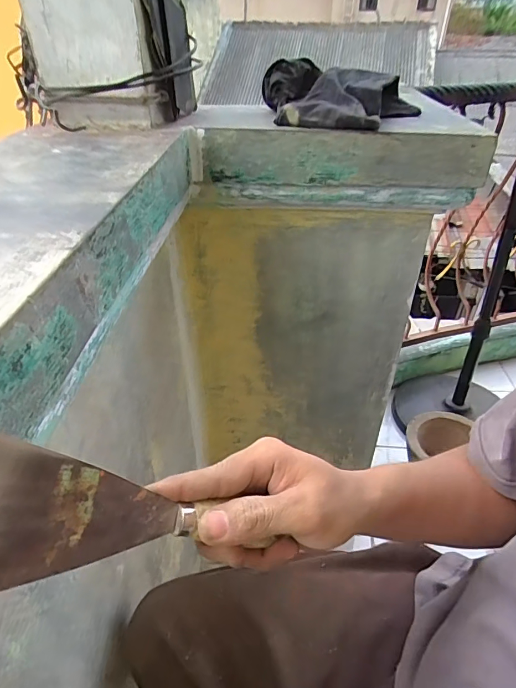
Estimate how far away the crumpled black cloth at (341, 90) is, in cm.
64.7
